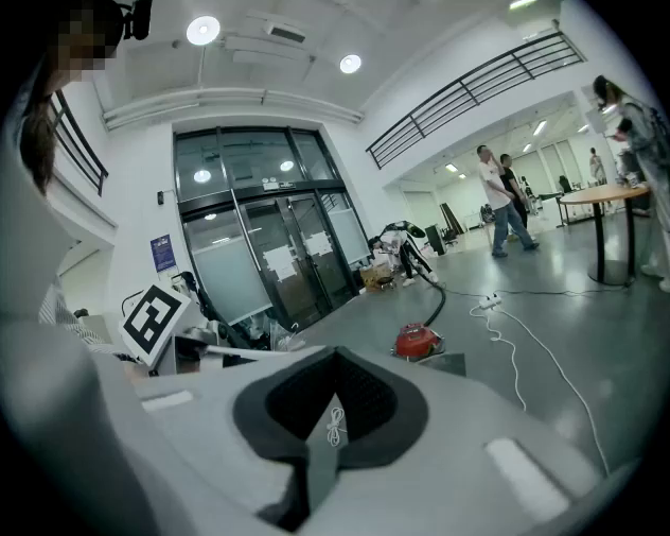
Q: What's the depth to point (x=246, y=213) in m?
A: 2.48 metres
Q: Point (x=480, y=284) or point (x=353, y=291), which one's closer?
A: Point (x=480, y=284)
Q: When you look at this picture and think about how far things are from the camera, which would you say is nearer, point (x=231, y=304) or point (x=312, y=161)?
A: Point (x=231, y=304)
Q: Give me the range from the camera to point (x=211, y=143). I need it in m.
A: 2.28 metres
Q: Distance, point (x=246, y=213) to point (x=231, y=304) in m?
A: 1.51 metres
